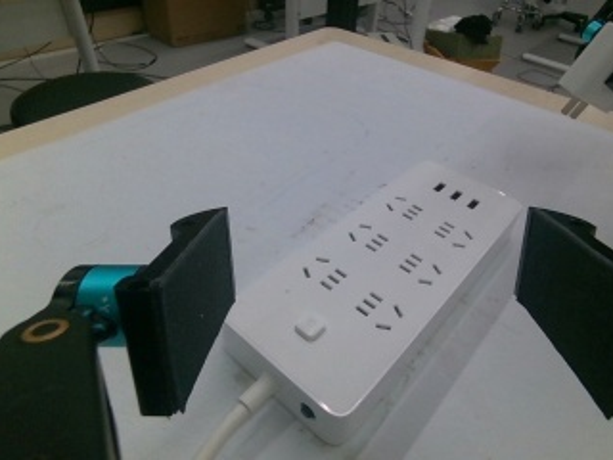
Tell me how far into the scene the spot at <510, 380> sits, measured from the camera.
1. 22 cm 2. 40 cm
1
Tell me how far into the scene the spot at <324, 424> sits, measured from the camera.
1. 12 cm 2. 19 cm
2
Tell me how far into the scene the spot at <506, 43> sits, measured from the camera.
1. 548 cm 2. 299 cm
2
